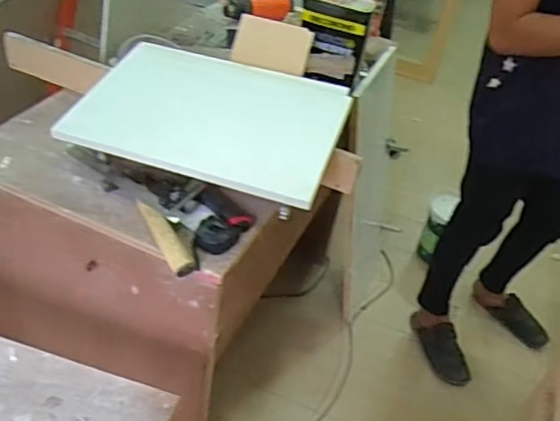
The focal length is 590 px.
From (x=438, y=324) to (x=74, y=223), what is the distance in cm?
121.8

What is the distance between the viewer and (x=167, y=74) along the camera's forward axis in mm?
1244

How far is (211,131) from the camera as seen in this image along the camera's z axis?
113.6 cm

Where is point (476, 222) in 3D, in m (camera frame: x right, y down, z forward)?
(0.532, 0.031, 1.603)

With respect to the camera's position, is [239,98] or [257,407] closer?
[239,98]

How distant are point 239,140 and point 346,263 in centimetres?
84.0

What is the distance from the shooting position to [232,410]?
1646 millimetres

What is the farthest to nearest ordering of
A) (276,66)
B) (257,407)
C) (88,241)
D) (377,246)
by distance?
(377,246) > (257,407) > (276,66) > (88,241)

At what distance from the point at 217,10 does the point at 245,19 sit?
1.287 feet

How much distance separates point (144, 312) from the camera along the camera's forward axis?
1153mm

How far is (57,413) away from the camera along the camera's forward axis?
888 millimetres

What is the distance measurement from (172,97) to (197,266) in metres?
0.38

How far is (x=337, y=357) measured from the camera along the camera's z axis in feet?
5.99

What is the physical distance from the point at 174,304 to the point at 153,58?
54.8 cm

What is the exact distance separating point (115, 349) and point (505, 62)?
1.07 metres

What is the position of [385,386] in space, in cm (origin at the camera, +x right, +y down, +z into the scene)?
(31.9, 53.3, 180.7)

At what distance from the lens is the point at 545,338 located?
6.265 feet

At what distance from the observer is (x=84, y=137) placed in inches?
43.65

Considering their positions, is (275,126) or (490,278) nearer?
(275,126)

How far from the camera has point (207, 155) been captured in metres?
1.10

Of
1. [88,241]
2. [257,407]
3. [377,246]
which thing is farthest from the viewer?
[377,246]

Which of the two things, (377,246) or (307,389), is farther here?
(377,246)

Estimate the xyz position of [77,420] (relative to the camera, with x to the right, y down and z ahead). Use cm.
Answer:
(-29.9, 31.0, 88.4)
